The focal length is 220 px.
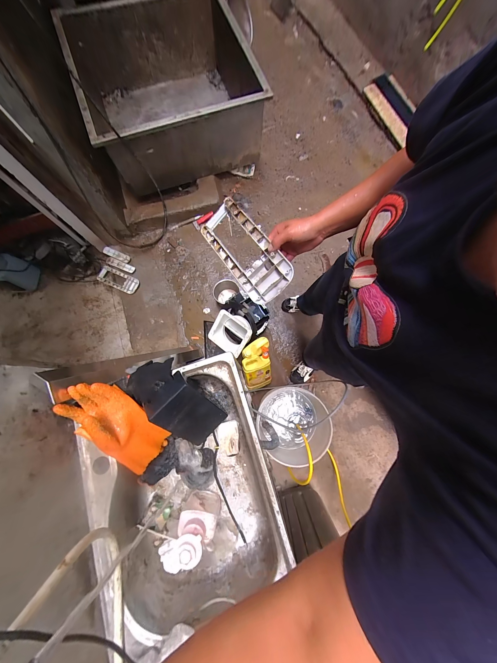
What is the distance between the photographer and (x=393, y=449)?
1211mm

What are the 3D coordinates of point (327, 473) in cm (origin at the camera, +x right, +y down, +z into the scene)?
(42.7, 76.1, 120.1)

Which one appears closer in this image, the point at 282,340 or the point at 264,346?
the point at 264,346

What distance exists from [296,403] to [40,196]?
176.7 centimetres

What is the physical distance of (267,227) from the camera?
161.5 cm

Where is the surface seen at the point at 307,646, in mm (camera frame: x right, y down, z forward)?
(41, 217, 154)

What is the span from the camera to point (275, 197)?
1706 mm

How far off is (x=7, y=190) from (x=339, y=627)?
6.960 feet

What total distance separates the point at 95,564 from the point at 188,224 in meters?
1.734

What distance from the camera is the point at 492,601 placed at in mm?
118

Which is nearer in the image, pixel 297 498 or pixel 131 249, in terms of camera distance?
pixel 297 498

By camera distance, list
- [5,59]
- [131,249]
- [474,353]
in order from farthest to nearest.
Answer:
1. [131,249]
2. [5,59]
3. [474,353]

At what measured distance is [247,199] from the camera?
5.689 feet

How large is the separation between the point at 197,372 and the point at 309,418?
0.695 m

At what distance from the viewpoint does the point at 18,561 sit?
0.382 m

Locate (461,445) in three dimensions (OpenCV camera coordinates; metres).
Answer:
(0.148, 0.080, 0.156)

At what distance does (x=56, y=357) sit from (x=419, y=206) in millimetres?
2016

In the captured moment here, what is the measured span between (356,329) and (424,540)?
202mm

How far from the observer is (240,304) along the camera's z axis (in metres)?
1.205

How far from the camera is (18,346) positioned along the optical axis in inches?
63.42

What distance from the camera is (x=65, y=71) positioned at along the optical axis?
3.692 ft

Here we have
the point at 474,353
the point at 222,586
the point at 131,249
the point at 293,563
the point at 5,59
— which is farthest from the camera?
the point at 131,249

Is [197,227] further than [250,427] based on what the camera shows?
Yes
